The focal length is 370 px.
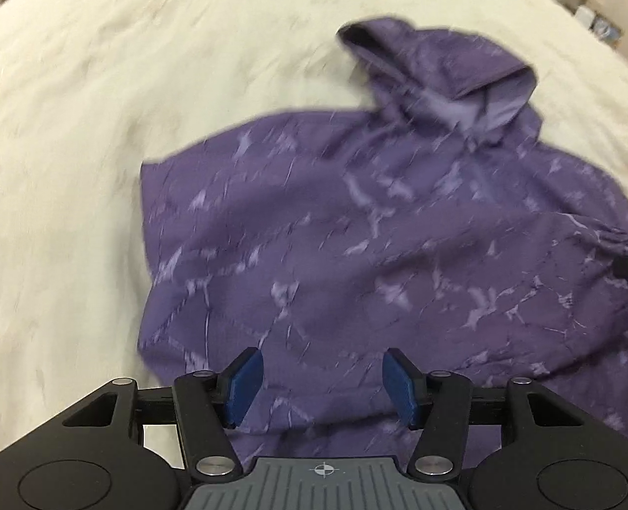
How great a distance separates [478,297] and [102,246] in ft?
0.771

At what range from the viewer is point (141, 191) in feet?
0.716

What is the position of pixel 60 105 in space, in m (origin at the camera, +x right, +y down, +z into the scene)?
(-0.233, -0.143, 0.262)

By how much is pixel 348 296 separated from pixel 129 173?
17.1 centimetres

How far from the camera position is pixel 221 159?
234 mm

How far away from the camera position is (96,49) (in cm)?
31.8

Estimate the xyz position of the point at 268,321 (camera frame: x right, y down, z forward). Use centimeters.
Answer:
(-2.3, 3.4, 18.5)

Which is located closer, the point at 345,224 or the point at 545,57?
the point at 345,224

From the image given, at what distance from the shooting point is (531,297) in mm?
216

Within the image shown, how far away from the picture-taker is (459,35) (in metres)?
0.397

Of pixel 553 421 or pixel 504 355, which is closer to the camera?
pixel 553 421

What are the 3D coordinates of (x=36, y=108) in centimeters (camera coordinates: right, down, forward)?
(-26.0, -14.4, 25.6)

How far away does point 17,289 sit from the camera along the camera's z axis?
0.582 feet

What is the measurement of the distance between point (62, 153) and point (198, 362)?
0.203 metres

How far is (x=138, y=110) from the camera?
0.873 ft

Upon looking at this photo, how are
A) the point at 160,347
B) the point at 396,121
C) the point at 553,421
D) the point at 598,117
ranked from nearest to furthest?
the point at 553,421
the point at 160,347
the point at 396,121
the point at 598,117

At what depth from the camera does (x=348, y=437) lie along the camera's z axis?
0.164 metres

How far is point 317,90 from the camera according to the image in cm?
32.2

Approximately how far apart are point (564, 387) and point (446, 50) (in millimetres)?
371

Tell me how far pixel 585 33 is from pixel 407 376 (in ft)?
3.447

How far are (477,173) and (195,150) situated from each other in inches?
8.79

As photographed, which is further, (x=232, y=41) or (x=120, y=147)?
(x=232, y=41)

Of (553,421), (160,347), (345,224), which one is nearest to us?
(553,421)
